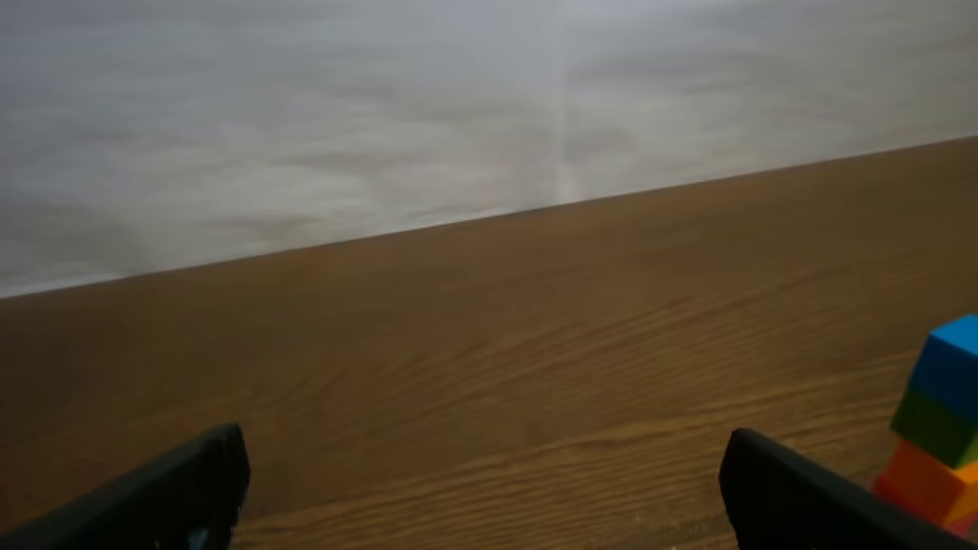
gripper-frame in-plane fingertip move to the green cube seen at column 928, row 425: Right: 19.3 cm, down: 8.2 cm
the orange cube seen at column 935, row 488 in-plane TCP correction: Right: 20.2 cm, down: 11.2 cm
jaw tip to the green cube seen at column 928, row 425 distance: 23.5 cm
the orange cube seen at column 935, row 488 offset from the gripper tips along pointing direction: 10.0 cm
